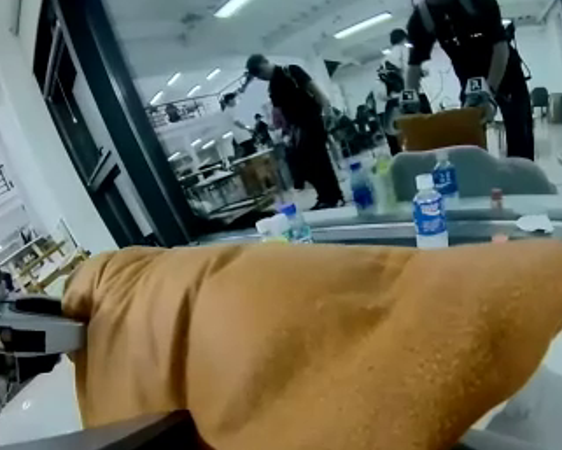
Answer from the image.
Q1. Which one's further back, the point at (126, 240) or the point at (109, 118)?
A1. the point at (126, 240)

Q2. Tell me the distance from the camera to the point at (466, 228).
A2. 54 centimeters

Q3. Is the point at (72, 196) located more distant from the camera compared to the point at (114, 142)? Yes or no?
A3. yes

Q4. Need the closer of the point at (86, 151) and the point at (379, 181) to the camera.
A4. the point at (379, 181)

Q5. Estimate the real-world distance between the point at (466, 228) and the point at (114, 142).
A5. 148 centimeters

